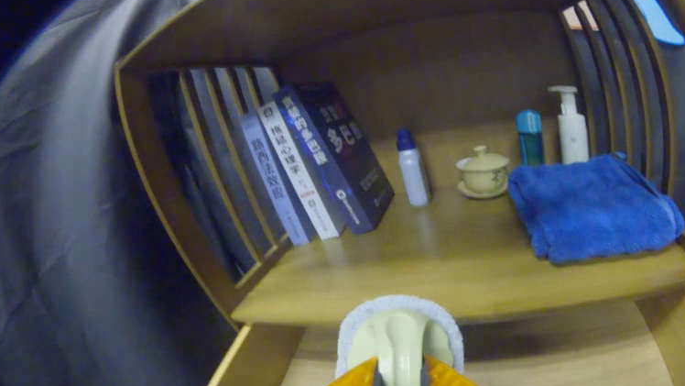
depth at the point at <245, 143>: 0.44 m
depth at the point at <566, 117>: 0.35 m
depth at the point at <263, 232>: 0.45 m
depth at the point at <612, 339>: 0.20 m
depth at the point at <577, 142>: 0.35 m
depth at the point at <438, 89>: 0.48 m
